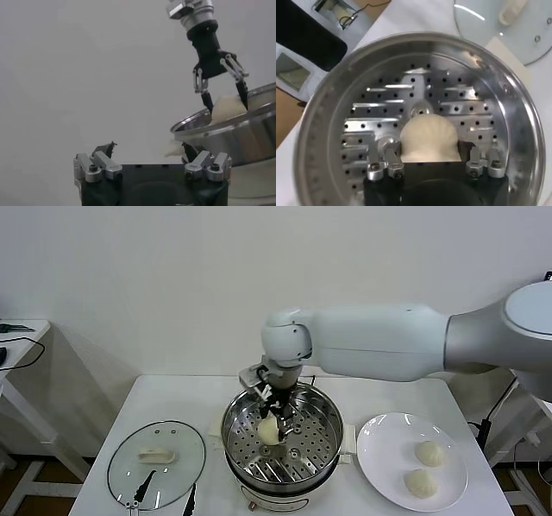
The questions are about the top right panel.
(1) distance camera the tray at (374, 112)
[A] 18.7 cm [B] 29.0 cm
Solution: B
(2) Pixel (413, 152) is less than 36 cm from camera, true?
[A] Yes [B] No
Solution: A
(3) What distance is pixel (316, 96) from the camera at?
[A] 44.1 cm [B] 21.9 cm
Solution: B
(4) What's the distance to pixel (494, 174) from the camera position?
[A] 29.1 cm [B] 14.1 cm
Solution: B
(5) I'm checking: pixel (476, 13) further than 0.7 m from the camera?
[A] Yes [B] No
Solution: B
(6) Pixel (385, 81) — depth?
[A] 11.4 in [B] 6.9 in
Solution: A
